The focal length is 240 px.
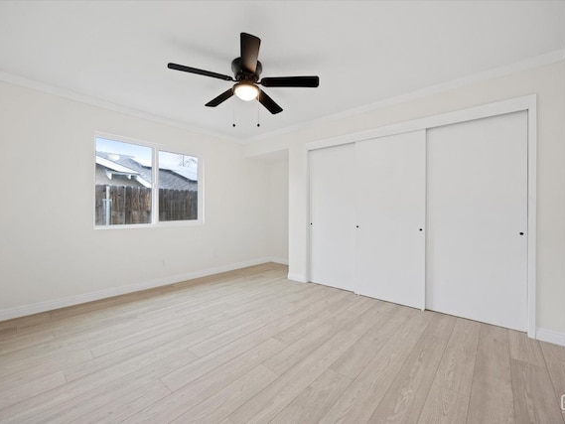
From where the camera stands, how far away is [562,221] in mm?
2147

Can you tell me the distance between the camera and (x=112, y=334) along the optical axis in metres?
2.35

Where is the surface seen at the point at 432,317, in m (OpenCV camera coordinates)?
(1.66, 1.17, 2.71)

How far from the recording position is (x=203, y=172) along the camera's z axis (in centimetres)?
441

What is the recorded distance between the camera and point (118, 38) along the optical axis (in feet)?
6.72

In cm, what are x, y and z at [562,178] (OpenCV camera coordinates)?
(247, -30, 215)

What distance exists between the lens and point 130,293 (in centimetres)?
346

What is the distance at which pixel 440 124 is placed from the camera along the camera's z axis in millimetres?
2772

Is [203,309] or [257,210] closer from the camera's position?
[203,309]

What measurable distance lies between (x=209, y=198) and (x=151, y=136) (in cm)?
135

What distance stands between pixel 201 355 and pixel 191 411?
22.3 inches

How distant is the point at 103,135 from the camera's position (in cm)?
328

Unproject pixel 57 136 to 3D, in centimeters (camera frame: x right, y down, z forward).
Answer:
(-268, -90, 289)

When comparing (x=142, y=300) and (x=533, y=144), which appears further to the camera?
(x=142, y=300)

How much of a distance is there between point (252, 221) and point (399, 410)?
13.7 ft

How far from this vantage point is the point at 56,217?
2.89 metres

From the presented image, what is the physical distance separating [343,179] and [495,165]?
5.64 ft

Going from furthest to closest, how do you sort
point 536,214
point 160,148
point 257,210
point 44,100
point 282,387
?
point 257,210, point 160,148, point 44,100, point 536,214, point 282,387

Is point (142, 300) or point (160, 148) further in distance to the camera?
point (160, 148)

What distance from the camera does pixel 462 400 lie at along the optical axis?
5.05 feet

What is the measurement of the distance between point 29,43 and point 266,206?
13.7 feet

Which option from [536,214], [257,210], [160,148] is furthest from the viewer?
[257,210]

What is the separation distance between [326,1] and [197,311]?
3162 mm
